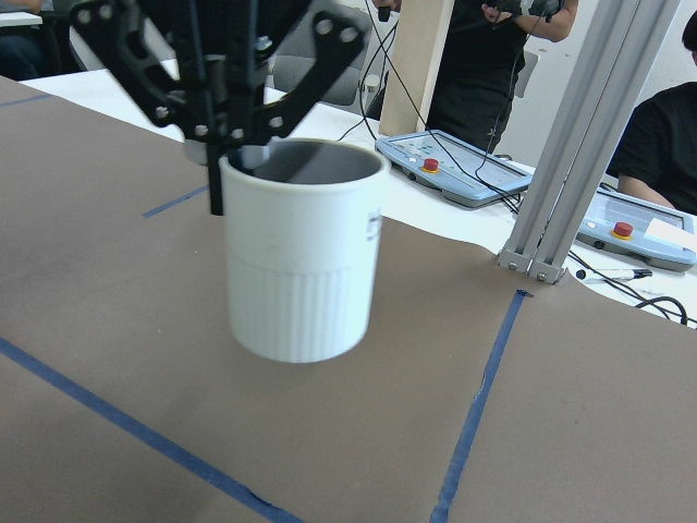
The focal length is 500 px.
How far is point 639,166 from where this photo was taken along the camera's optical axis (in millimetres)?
1423

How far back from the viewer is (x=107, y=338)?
1.302ft

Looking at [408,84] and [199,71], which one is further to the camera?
[408,84]

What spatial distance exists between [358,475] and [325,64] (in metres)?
0.25

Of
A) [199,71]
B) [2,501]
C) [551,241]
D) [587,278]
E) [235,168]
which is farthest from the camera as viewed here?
[587,278]

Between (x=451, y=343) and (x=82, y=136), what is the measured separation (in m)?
0.59

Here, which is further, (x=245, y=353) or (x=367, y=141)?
(x=367, y=141)

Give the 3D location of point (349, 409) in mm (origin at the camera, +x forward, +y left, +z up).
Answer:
(373, 1, -111)

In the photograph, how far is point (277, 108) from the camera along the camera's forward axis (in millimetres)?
236

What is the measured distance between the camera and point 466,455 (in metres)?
0.35

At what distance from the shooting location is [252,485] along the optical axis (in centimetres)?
31.1

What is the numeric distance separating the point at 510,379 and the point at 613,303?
20.6cm

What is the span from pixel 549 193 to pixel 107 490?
1.488 ft

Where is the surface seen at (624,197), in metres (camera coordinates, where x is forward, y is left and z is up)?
(1.028, -0.561, 0.127)

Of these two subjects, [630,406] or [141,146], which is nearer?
[630,406]

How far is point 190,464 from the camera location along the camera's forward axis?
0.32 meters

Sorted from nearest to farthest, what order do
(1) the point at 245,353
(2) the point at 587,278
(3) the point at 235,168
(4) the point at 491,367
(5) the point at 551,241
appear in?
(3) the point at 235,168 < (1) the point at 245,353 < (4) the point at 491,367 < (5) the point at 551,241 < (2) the point at 587,278

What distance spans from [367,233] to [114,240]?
14.62 inches

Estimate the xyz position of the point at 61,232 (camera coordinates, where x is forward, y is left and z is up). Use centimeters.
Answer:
(50.9, 29.2, 2.7)

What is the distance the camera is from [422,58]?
1122 millimetres

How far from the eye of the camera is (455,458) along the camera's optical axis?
351 mm

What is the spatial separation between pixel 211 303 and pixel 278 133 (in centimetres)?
24.9

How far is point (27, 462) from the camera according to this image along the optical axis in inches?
11.85
